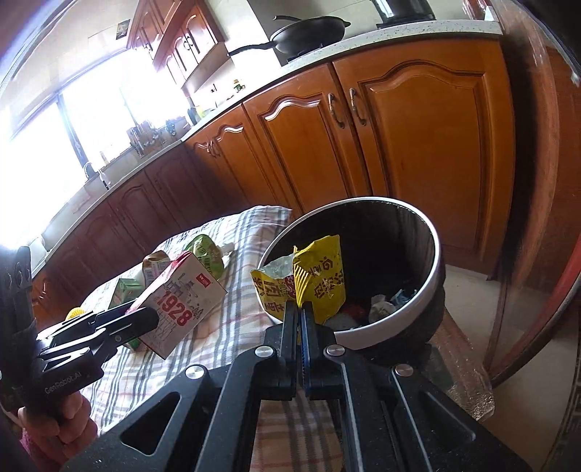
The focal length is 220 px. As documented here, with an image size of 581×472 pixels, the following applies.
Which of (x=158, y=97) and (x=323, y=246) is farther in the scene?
(x=158, y=97)

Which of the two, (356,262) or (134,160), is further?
(134,160)

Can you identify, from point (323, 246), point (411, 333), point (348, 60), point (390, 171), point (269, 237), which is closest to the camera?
point (323, 246)

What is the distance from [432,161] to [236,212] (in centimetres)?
135.7

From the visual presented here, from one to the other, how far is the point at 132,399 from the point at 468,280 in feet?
3.021

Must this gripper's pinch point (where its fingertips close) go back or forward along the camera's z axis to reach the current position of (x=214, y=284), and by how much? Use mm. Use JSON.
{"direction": "forward", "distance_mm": 46}

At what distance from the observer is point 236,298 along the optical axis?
0.250 m

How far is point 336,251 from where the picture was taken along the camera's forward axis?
13.2 cm

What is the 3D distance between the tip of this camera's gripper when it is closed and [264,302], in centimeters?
2.0

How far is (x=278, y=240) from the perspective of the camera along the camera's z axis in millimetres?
293

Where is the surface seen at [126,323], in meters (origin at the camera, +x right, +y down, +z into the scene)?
(-0.119, 0.052, 0.118)

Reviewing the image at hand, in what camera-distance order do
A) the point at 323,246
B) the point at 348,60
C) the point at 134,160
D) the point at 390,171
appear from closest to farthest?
the point at 323,246 → the point at 348,60 → the point at 390,171 → the point at 134,160

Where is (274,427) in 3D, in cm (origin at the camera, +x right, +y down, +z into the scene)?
(-1.6, 14.1, 13.4)

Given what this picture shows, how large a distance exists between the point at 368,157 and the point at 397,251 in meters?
0.430

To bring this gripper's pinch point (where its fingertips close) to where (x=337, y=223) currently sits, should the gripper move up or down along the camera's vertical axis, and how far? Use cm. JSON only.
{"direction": "up", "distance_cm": 7.3}

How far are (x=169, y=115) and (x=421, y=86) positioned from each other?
210.0 cm

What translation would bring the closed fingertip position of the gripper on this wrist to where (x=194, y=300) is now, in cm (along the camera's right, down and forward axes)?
(-8.3, 0.5, 3.6)

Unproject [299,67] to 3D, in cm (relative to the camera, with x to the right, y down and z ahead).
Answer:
(1.2, -52.5, 48.6)

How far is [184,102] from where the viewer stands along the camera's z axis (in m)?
1.792

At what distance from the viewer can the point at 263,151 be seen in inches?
35.56

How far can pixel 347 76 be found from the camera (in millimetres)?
450

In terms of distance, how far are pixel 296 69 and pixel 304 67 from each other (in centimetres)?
2.7

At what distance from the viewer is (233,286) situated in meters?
0.267

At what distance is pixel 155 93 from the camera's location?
156.2 centimetres

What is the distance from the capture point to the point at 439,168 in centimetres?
47.1

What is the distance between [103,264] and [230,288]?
1590 mm

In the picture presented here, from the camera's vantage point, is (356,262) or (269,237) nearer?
(356,262)
